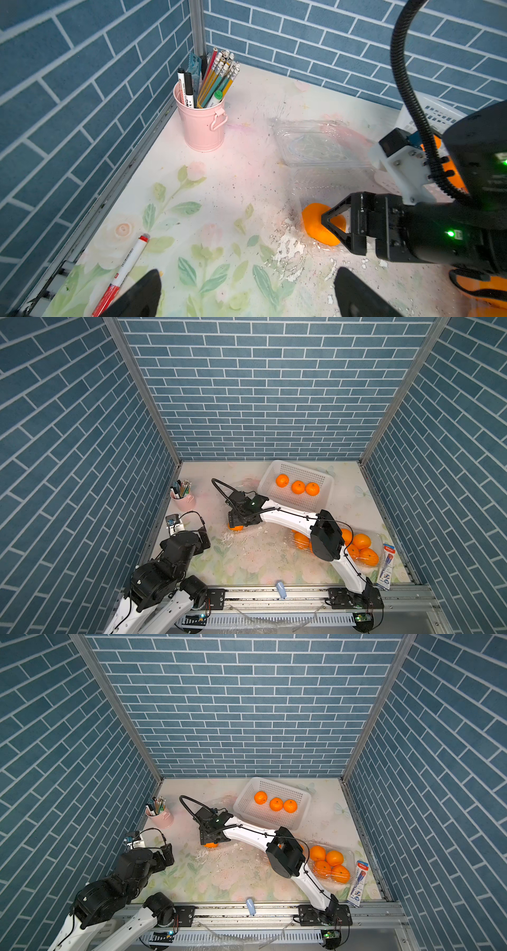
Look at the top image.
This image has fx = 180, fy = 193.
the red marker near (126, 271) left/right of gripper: Left
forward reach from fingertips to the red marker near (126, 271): 12cm
